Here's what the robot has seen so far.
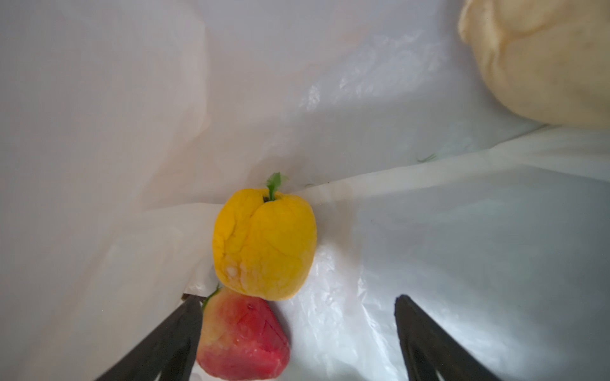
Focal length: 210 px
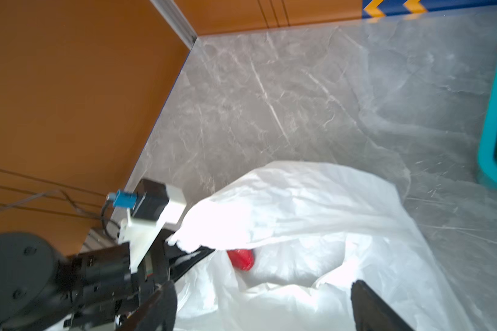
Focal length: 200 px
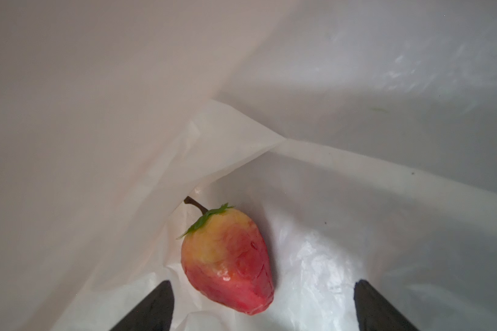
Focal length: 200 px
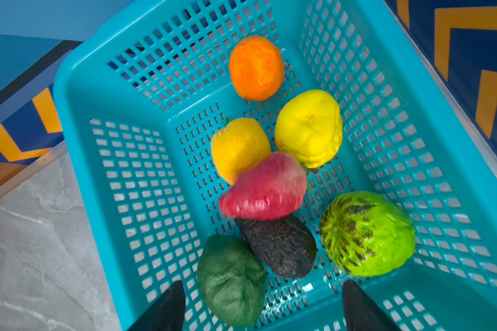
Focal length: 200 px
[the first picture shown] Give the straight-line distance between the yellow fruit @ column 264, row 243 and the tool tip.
3.1 cm
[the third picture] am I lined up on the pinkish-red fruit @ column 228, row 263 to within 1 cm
no
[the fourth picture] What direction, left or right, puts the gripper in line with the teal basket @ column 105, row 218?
left
